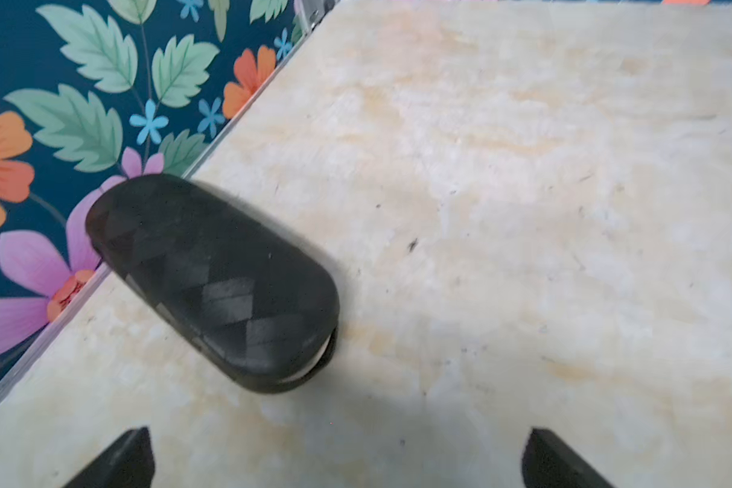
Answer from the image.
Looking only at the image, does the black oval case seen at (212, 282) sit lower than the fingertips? No
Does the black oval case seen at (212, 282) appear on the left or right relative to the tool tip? Left
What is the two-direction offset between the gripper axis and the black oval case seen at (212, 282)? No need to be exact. 62 mm to the left, then 23 mm down
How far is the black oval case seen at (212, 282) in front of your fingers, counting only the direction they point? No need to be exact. 96 mm
